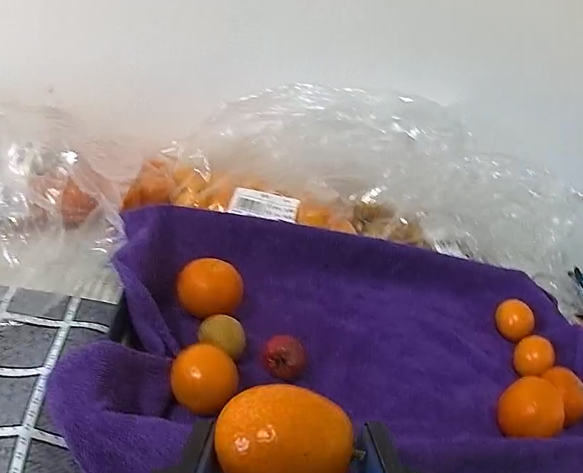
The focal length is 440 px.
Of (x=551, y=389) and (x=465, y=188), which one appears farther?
(x=465, y=188)

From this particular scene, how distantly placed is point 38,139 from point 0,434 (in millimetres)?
230

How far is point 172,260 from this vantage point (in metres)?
0.283

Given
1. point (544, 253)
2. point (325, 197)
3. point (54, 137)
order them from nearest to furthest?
1. point (54, 137)
2. point (325, 197)
3. point (544, 253)

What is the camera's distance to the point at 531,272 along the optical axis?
0.448 m

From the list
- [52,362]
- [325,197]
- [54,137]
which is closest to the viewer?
[52,362]

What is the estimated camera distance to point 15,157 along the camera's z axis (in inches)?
11.02

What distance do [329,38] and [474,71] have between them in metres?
0.173

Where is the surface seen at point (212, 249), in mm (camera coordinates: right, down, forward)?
(-56, 8, 309)

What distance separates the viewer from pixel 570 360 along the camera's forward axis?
280 mm

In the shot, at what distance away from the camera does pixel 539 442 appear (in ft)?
0.559

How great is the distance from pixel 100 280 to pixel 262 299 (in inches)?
4.18

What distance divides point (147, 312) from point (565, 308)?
1.374 feet

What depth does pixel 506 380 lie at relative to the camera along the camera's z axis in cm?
26.2

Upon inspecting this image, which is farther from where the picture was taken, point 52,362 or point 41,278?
point 41,278

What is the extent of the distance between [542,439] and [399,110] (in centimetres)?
29.2

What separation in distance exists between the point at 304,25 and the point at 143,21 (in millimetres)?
164

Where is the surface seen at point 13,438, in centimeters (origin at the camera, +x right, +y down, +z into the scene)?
(-12.0, 8.0, 14.6)

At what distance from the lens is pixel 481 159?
43.9 centimetres

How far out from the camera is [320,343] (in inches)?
10.09

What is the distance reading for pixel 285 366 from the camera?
0.706 feet

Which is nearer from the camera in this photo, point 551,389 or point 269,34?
point 551,389

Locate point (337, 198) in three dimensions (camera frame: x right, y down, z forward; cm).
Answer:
(4.3, -3.7, 41.8)
